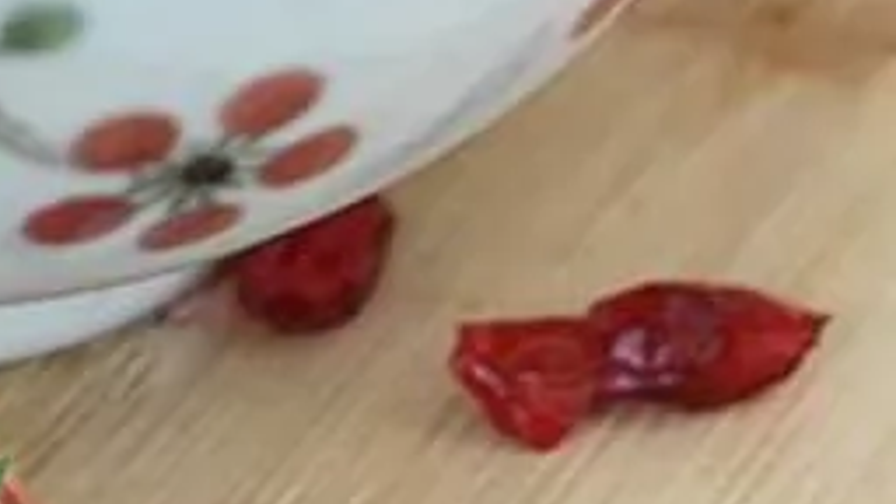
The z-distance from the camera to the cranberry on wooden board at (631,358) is 0.443 metres.
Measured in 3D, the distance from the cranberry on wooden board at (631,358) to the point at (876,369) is 0.014 metres.
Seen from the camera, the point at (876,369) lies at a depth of 0.446 metres.
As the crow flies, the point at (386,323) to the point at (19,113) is 0.051 metres.
